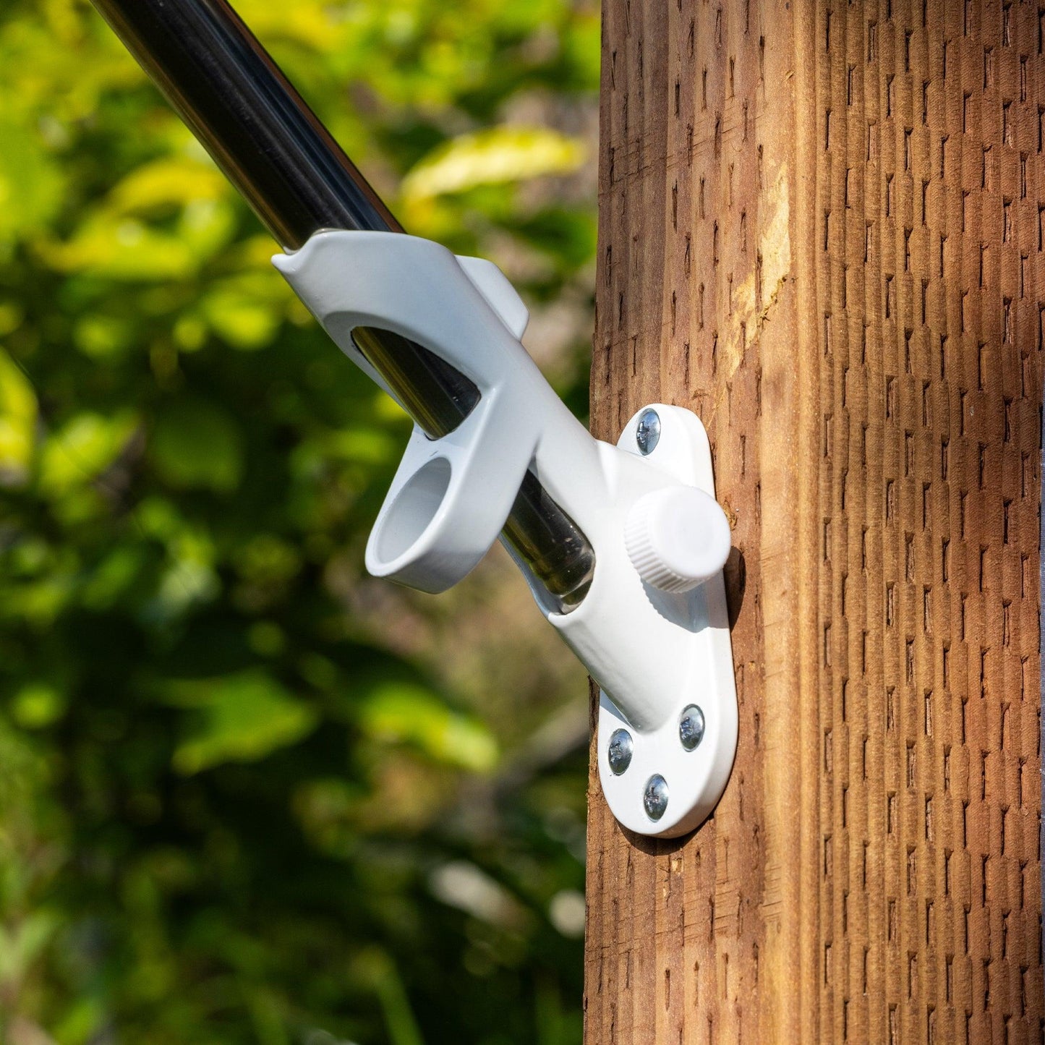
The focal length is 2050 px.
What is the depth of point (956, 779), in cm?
45.7
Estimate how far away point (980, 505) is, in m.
0.47
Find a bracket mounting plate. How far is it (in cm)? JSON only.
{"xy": [704, 673], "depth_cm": 46.3}
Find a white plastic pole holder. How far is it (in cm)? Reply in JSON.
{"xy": [591, 482], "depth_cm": 46.8}
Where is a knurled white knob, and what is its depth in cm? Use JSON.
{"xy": [676, 537], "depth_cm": 45.4}
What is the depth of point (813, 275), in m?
0.46
